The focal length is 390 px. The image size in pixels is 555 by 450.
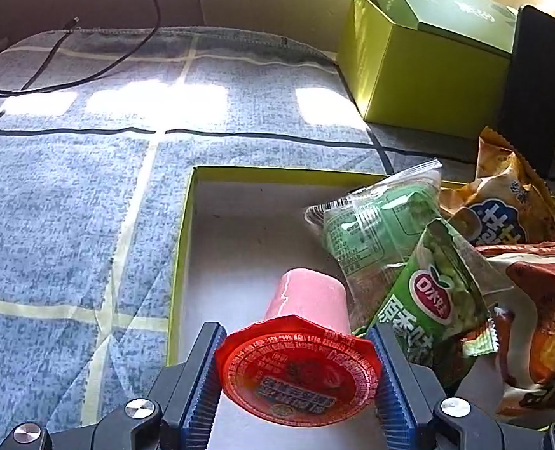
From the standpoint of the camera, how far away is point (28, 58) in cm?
34.1

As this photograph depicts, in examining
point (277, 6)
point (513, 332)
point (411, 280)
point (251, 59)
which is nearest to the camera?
point (411, 280)

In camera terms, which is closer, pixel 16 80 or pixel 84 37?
pixel 16 80

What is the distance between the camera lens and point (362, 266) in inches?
6.02

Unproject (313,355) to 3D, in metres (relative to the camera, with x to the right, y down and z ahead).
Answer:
(0.009, 0.033, 0.095)

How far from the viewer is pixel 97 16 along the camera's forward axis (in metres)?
0.459

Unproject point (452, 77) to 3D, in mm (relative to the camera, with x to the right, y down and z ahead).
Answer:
(152, -130, 301)

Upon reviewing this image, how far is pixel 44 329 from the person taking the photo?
6.08 inches

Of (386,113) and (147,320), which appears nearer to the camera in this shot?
(147,320)

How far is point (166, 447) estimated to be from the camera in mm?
69

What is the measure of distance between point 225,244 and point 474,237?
0.130 meters

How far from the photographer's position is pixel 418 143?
321 mm

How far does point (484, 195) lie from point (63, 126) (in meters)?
0.296

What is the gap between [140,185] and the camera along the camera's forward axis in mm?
231

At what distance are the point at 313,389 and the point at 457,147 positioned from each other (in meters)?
0.302

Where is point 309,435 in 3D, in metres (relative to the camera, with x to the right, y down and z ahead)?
(0.012, 0.084, 0.139)

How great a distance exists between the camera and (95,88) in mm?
317

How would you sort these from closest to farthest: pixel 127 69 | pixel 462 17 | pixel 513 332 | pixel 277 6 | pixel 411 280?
pixel 411 280
pixel 513 332
pixel 462 17
pixel 127 69
pixel 277 6

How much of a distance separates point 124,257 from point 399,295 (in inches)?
5.37

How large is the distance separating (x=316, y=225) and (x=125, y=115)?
0.629 feet

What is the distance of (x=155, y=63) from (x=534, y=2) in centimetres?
50.5

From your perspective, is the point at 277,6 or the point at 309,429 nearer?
the point at 309,429

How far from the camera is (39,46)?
13.98 inches
